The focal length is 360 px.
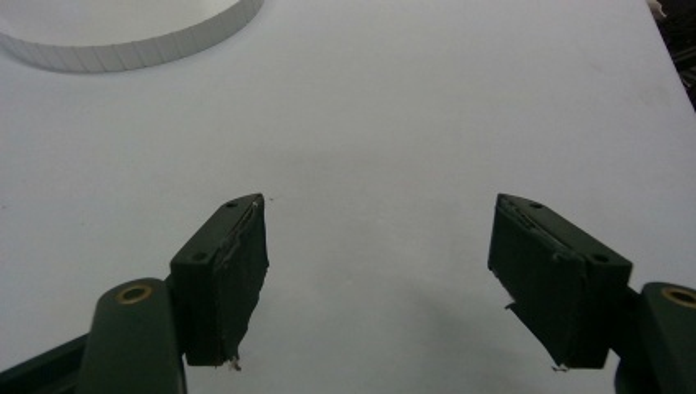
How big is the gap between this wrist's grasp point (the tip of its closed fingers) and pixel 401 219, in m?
0.036

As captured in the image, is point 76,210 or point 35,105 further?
point 35,105

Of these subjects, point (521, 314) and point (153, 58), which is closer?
point (521, 314)

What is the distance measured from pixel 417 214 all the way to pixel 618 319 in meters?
0.085

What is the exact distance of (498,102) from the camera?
0.620 feet

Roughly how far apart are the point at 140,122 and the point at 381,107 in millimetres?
120

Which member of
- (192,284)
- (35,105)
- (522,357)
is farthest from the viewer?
(35,105)

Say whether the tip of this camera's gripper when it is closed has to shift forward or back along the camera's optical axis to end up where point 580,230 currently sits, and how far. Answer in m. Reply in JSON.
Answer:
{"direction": "back", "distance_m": 0.036}

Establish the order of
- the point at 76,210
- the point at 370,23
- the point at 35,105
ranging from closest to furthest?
1. the point at 76,210
2. the point at 35,105
3. the point at 370,23

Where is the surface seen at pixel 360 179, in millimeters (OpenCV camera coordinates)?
(6, -7, 158)

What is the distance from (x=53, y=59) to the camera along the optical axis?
0.191 m

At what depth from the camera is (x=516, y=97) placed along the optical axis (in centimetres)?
19.2

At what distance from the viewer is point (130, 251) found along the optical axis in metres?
0.135

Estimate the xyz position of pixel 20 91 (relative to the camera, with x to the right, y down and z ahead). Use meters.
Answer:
(-0.171, -0.055, 0.185)

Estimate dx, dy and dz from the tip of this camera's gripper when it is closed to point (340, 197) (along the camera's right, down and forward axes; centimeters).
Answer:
(-1.2, -0.6, 3.9)

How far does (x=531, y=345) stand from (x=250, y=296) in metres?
0.097

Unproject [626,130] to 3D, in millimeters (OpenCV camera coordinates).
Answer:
(141, -34, 179)

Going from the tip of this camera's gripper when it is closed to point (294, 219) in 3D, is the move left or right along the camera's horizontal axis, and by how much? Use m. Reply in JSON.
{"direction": "left", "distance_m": 0.030}

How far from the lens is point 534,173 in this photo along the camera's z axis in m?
0.162

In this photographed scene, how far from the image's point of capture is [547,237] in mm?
76

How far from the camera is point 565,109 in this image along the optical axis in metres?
0.187

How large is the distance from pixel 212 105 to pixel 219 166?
42 millimetres

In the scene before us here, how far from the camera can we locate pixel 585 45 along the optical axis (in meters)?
0.222

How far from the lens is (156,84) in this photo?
19.1 cm

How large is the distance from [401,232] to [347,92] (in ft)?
0.286

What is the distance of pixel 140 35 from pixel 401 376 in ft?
0.695
